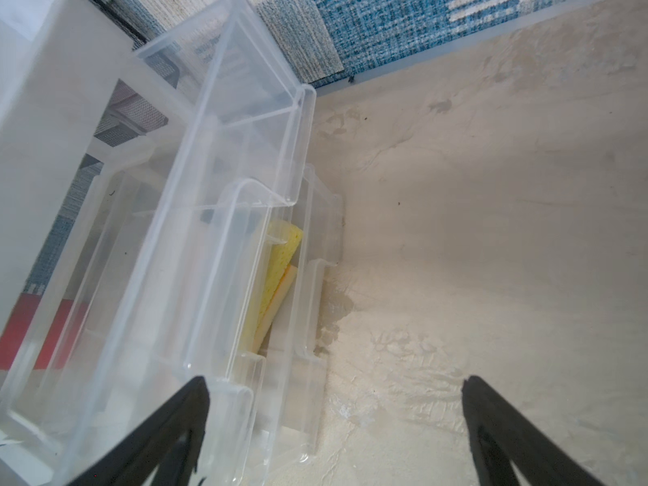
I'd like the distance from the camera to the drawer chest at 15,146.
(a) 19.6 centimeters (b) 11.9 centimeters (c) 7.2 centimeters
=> b
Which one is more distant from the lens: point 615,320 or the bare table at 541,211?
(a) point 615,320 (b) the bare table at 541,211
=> b
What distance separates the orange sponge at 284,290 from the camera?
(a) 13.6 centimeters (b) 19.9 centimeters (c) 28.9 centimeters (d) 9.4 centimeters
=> c
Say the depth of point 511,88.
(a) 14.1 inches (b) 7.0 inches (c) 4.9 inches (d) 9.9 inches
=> d
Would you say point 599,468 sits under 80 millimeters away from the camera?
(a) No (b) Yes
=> a
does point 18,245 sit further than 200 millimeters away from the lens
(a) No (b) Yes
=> a
